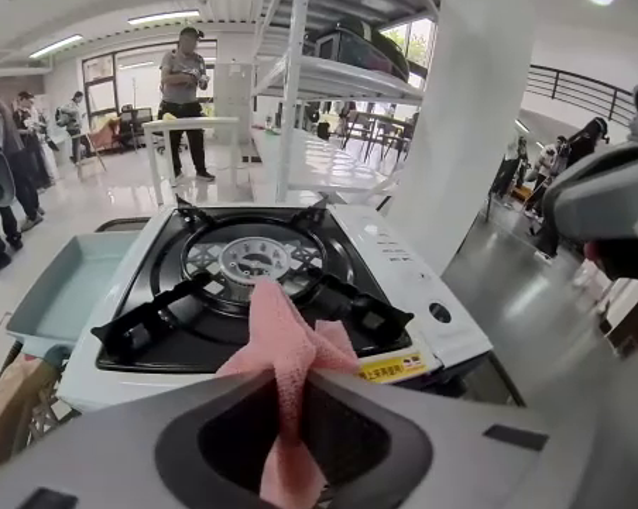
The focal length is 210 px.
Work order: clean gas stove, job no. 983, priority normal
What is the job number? The job number is 983.
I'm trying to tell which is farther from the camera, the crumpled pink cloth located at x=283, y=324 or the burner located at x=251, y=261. burner
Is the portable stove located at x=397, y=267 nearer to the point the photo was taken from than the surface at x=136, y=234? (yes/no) yes
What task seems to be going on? Wiping a stove with a cloth
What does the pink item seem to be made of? Soft fabric
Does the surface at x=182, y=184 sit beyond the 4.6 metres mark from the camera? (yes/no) no
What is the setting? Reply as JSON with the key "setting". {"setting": "large indoor room with people in the background"}
